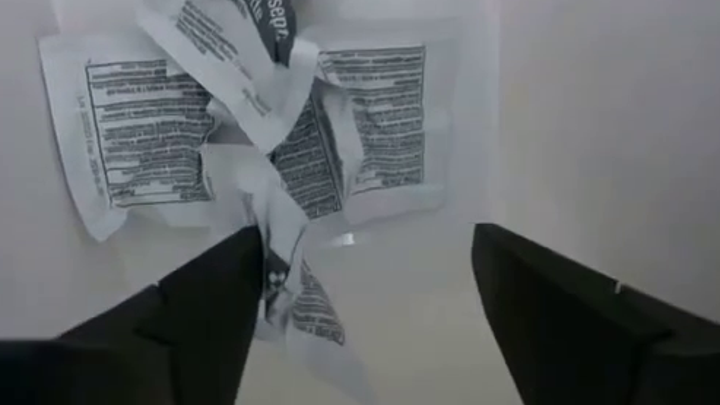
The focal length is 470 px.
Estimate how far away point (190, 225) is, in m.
0.141
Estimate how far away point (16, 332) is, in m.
0.107
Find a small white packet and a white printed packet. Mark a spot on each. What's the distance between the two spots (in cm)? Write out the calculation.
Small white packet: at (216, 15), depth ≈ 11.2 cm
White printed packet: at (135, 123), depth ≈ 13.1 cm
Difference in the image plane ≈ 3.6 cm
Depth difference = 13.1 - 11.2 = 1.9 cm
Straight-line distance = √(difference in the image plane² + depth difference²) = √(3.6² + 1.9²) = 4.1 cm
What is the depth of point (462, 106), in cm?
14.4
